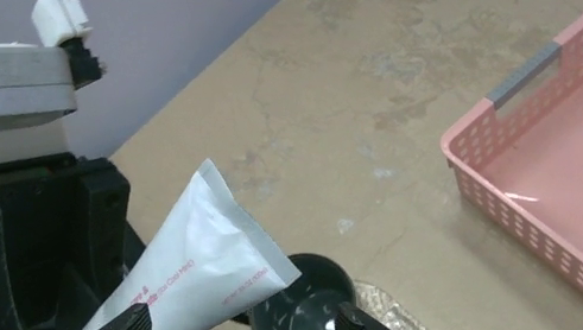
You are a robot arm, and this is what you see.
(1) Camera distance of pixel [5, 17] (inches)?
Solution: 22.5 inches.
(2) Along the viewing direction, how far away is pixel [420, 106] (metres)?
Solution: 0.588 metres.
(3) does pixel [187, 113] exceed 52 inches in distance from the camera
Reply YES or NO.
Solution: NO.
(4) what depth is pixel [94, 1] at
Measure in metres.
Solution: 0.628 metres.
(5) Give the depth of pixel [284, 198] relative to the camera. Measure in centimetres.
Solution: 58.4 centimetres.
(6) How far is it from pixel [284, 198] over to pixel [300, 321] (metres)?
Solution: 0.147 metres.
